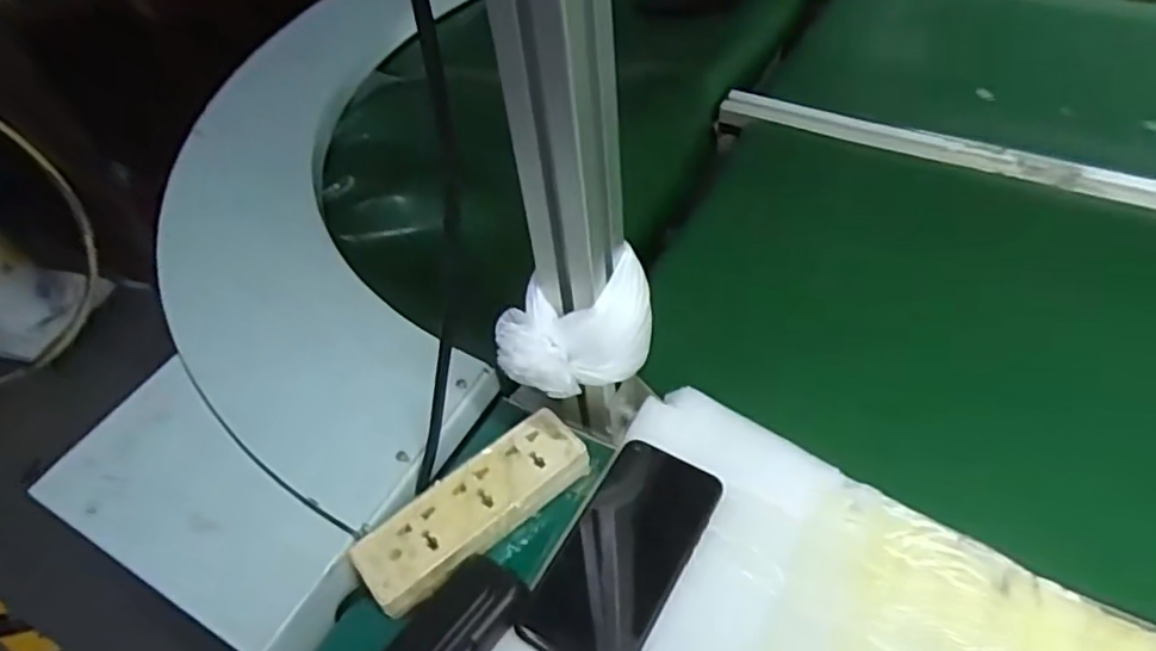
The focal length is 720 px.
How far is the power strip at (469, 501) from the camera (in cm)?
49.0
